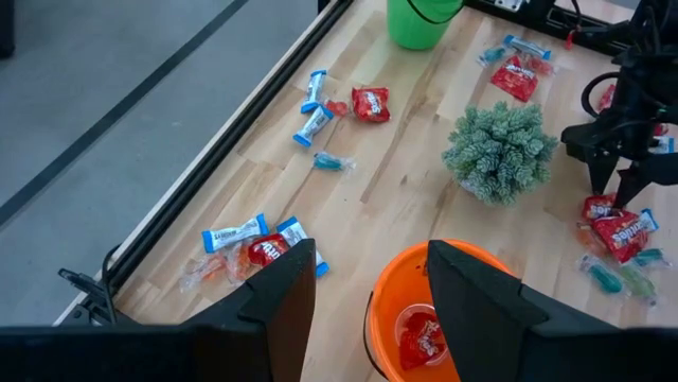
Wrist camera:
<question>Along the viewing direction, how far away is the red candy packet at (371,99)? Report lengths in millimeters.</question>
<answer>Roughly 608 mm from the viewpoint.</answer>
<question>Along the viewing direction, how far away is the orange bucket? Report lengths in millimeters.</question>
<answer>Roughly 379 mm from the viewpoint.</answer>
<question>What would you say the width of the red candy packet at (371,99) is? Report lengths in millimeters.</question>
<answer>Maybe 58 mm.</answer>
